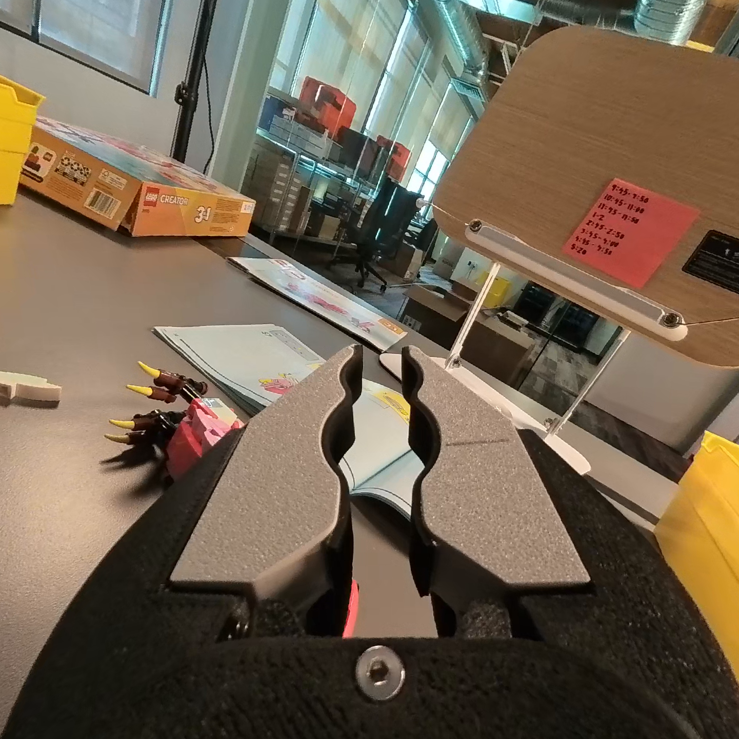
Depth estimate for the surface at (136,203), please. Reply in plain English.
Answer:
It's 45.4 centimetres away.
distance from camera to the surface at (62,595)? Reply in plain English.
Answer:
It's about 14.0 centimetres away.
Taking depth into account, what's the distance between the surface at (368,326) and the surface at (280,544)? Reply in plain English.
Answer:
The distance is about 47.5 centimetres.
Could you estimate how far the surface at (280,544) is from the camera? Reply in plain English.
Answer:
The surface at (280,544) sits about 6.9 centimetres away.
